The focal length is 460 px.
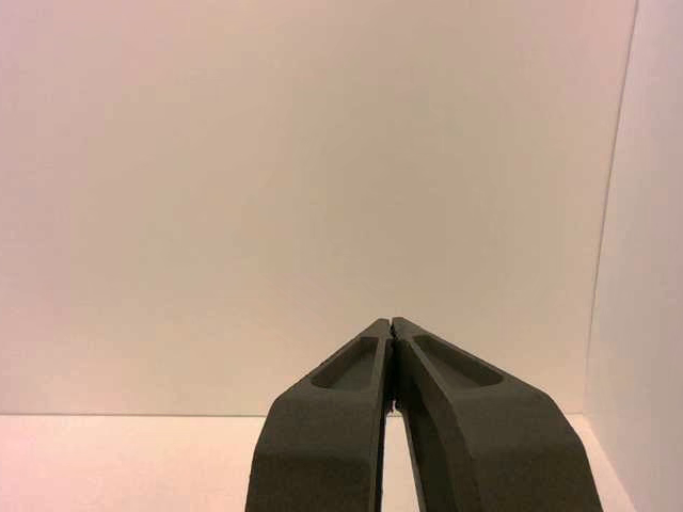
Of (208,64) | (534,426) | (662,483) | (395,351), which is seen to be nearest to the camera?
(534,426)

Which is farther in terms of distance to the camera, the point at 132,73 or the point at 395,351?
the point at 132,73

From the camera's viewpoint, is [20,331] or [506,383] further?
[20,331]

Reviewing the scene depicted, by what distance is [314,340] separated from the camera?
636mm

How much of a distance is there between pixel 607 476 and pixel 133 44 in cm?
76.1

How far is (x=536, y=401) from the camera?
0.079 meters

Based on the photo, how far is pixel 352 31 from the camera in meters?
0.505

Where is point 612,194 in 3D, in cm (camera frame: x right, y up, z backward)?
(32.2, 7.3, -52.3)

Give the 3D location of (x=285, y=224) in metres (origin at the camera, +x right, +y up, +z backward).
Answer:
(-0.071, 0.040, -0.587)

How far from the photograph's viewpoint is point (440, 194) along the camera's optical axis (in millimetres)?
553

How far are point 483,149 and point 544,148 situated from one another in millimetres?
71

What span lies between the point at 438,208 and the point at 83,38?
46.2 cm

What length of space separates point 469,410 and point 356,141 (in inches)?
19.41

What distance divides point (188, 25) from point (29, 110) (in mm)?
229

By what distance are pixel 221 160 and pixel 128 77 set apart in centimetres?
14.1

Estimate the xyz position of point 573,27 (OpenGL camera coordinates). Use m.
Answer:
(0.253, 0.250, -0.480)

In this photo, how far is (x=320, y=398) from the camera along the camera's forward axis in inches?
3.30

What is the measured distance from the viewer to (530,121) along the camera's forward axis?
514 millimetres

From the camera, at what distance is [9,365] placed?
2.300ft

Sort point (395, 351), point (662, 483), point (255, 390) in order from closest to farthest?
point (395, 351), point (662, 483), point (255, 390)

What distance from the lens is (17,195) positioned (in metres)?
0.609

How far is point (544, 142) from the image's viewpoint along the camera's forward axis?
52.0 centimetres

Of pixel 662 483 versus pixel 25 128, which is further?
pixel 25 128
